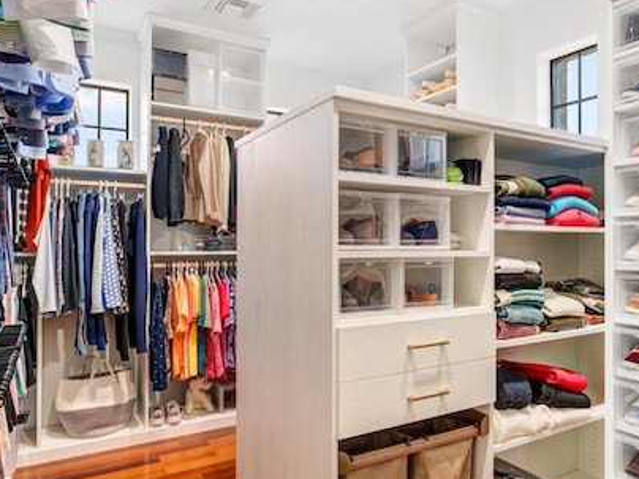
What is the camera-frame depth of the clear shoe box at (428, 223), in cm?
188.9
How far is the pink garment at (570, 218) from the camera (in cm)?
233.2
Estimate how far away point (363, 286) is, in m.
1.770
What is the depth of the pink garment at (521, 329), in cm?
209.6
